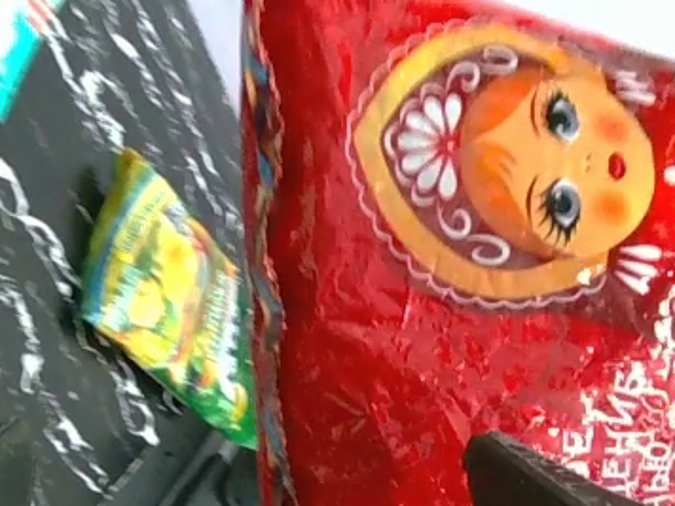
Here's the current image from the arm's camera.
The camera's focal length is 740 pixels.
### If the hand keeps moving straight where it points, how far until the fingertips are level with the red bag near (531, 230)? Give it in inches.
1.9

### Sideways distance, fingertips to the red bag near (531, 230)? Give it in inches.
2.5 right

